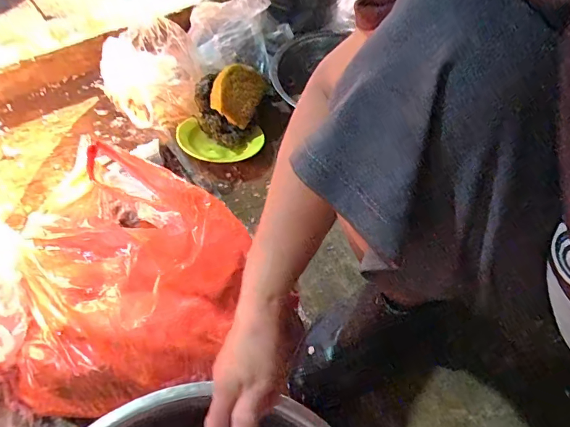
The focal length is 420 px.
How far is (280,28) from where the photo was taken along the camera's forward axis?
775mm

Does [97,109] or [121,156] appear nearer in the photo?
[121,156]

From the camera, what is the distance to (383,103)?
19.5 cm

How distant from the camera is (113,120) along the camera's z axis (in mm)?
774

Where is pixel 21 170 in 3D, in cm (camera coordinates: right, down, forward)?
(-44.0, -7.2, 71.3)

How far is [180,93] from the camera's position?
27.38 inches

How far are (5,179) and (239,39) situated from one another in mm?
460

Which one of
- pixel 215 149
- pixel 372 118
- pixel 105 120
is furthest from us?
pixel 105 120

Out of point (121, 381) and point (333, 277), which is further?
point (333, 277)

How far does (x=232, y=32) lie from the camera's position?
75.6 cm

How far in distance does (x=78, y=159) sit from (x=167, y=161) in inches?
6.02

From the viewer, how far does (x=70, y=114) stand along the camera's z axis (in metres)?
0.788

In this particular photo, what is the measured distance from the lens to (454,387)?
1.730 feet

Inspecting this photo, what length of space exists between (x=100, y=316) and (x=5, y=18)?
792 mm

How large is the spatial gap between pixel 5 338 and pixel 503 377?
1.986 feet

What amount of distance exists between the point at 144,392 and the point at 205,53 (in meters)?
0.570

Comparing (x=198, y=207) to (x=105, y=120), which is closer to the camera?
(x=198, y=207)

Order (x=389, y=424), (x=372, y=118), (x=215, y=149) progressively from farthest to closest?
(x=215, y=149)
(x=389, y=424)
(x=372, y=118)

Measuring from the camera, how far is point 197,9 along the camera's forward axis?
2.612 ft

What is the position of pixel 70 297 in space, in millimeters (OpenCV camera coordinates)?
(-246, 96, 486)

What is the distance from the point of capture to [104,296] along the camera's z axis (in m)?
0.475

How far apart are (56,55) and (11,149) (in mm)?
202

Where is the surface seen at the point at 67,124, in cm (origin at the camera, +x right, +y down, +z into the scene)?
(-39.2, -16.1, 76.4)
